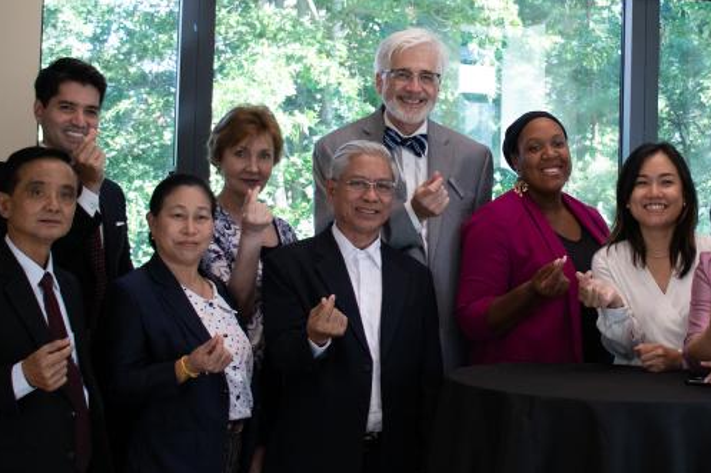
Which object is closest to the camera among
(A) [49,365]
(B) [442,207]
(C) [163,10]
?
(A) [49,365]

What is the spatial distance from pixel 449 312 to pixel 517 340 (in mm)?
328

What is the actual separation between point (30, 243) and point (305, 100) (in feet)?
8.42

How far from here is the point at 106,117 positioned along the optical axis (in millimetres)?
5463

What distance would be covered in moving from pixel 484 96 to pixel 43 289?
3023mm

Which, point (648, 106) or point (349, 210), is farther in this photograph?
point (648, 106)

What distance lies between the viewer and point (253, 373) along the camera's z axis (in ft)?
11.7

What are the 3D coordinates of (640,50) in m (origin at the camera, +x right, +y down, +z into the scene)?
(1.38, -0.91, 5.97)

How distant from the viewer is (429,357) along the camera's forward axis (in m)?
3.50

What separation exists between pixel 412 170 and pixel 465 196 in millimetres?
185

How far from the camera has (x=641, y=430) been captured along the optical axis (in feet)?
9.13

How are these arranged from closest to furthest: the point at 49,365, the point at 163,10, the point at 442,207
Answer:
the point at 49,365, the point at 442,207, the point at 163,10

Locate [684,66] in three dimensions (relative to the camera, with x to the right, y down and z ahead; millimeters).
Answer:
(1627, -844, 6064)

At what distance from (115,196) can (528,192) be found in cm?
124

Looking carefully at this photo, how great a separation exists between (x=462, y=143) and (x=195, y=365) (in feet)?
4.10

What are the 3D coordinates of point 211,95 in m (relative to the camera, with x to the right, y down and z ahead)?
(-0.61, -0.61, 5.52)

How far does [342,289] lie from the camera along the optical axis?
3.39 meters

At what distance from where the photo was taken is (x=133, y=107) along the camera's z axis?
5.48 meters

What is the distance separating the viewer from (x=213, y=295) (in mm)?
3452

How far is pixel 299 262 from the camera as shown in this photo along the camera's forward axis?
3.41 m

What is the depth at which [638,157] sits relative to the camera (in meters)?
3.40

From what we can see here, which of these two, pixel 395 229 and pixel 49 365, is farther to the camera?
pixel 395 229
